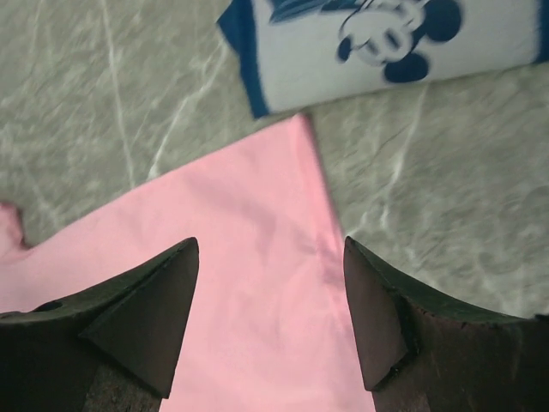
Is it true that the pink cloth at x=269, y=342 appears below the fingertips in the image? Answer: Yes.
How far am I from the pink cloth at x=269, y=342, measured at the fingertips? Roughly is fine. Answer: Around 20cm.
